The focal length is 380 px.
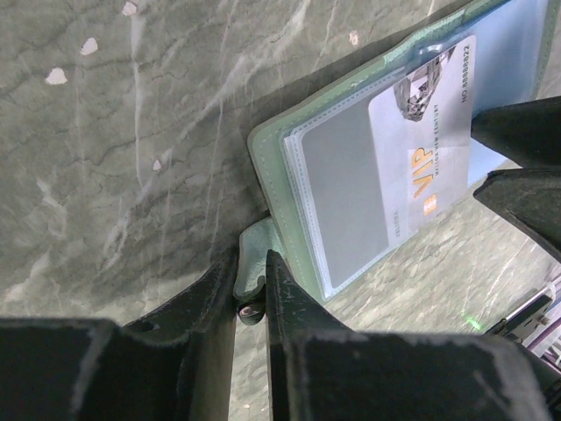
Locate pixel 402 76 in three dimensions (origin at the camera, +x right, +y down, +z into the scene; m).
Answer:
(0.046, -0.050, 0.144)

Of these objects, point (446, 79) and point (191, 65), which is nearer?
point (191, 65)

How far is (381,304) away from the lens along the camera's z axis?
0.807 feet

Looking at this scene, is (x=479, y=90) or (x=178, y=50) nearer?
(x=178, y=50)

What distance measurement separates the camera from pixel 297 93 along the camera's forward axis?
5.12 inches

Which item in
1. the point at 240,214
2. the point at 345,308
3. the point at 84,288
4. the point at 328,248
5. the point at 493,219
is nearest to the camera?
the point at 84,288

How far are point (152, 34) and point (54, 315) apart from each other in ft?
0.308

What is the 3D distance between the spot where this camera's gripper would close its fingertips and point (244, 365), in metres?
0.079

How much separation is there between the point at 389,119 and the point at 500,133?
0.218ft

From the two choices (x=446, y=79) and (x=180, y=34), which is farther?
(x=446, y=79)

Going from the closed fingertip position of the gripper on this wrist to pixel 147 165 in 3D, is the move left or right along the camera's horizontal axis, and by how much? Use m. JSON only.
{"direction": "left", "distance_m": 0.030}

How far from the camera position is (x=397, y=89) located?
144mm

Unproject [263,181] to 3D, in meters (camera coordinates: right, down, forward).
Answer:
(-0.006, -0.010, 0.134)

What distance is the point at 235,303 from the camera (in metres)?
0.128

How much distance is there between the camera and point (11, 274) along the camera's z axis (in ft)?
0.352

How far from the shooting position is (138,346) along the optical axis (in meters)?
0.040

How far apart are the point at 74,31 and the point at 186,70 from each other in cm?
2.9

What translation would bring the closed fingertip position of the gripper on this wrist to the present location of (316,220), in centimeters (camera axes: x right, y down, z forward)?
(2.5, -1.4, 0.5)

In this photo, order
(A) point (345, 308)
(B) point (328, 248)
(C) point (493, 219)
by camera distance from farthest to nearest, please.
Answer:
(C) point (493, 219)
(A) point (345, 308)
(B) point (328, 248)

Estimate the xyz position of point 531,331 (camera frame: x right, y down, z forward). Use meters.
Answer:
(0.319, 0.153, 0.485)

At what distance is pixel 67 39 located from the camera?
0.087 m

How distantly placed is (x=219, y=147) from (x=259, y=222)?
3.7cm

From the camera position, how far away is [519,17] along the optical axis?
6.49 inches

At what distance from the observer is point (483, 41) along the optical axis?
6.22 inches

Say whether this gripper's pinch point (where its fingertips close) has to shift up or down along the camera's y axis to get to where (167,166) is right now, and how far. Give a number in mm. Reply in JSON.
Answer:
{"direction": "up", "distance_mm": 32}

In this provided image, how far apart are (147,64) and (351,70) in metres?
0.072

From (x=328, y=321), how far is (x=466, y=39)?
132 mm
